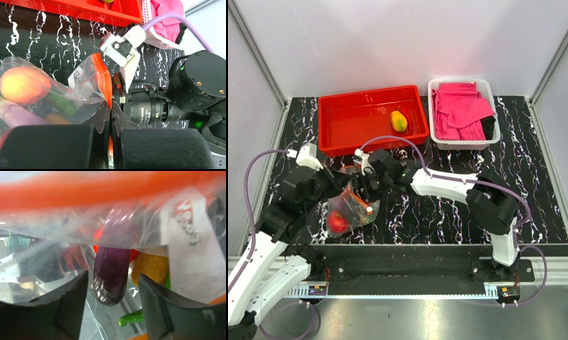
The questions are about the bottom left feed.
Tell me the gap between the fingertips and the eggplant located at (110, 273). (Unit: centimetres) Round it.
1
